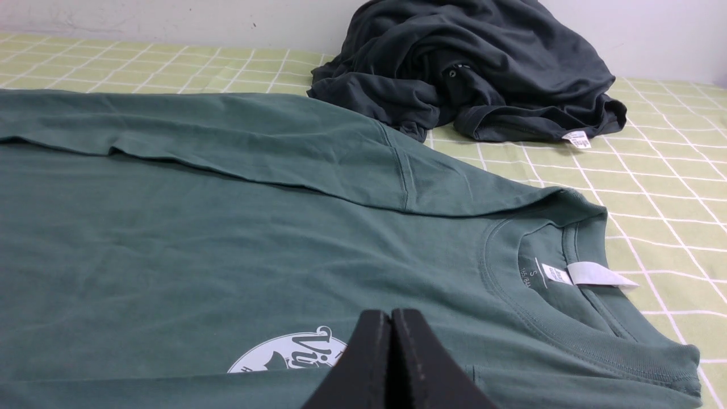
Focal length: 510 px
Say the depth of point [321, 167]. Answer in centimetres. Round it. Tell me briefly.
Roughly 49cm.

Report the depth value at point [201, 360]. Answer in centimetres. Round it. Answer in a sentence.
I'd estimate 30cm.

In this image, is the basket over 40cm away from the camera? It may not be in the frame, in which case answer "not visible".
not visible

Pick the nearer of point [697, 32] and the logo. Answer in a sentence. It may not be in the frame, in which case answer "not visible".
The logo is closest.

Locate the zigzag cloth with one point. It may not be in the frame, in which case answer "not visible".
not visible

